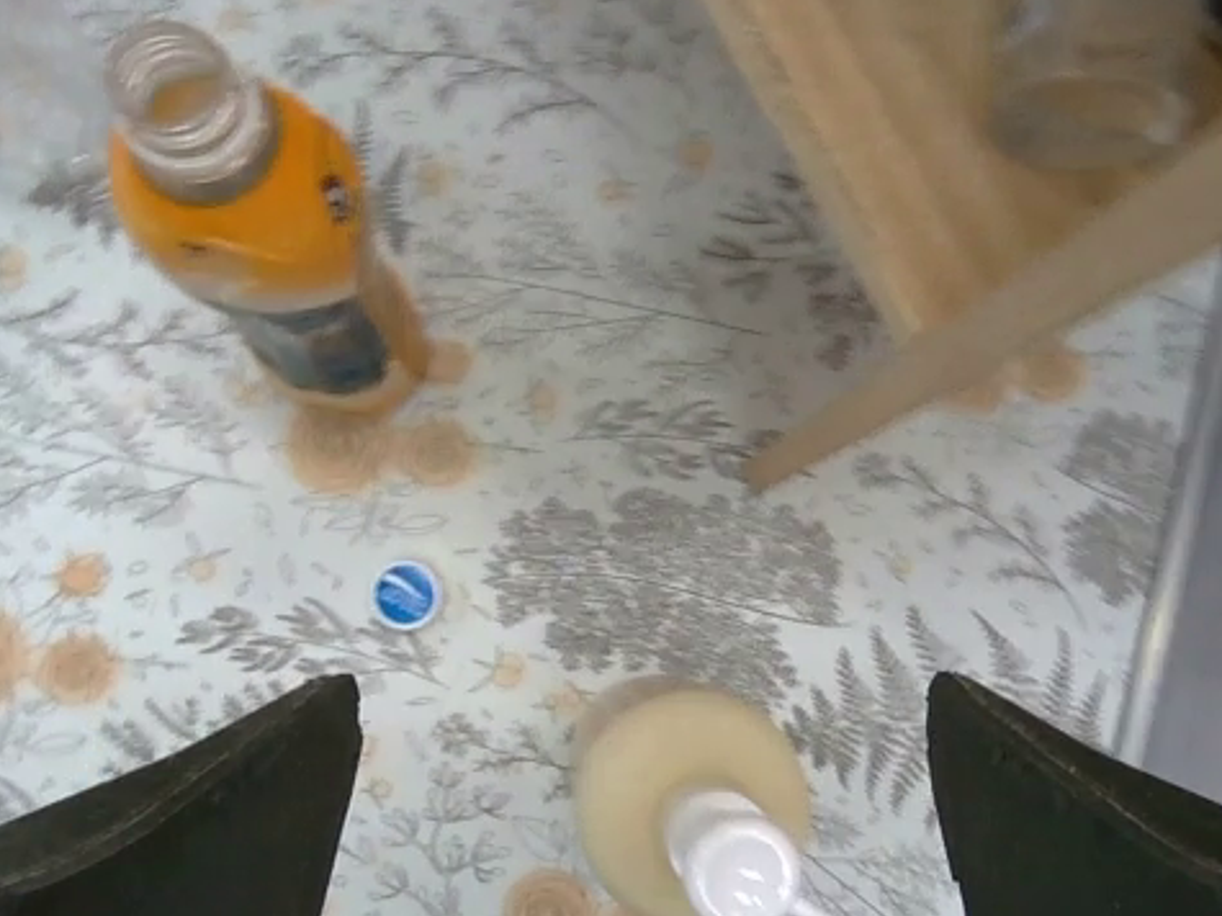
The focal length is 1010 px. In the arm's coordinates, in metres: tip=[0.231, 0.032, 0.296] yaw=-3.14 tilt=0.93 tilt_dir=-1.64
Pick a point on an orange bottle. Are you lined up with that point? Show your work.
Orange bottle: pixel (232, 181)
Going straight down, the gripper lands at: (583, 651)
Error right in the image ~ -0.089 m
Error up in the image ~ 0.114 m
Image right, in the arm's axes = (cos(yaw), sin(yaw)) = (cos(-3.14), sin(-3.14)) = (-1.000, -0.002)
Image up, in the arm's axes = (-sin(yaw), cos(yaw)) = (0.002, -1.000)
Move = error right * image right + error up * image up = -0.089 * (-1.000, -0.002) + 0.114 * (0.002, -1.000) = (0.089, -0.114) m
New position = tip + move = (0.231, 0.032) + (0.089, -0.114) = (0.320, -0.082) m
Distance to move = sqrt(0.089**2 + (-0.114)**2) = 0.145 m
Lined up (within 0.02 m)? 0.145 >= 0.02, so no
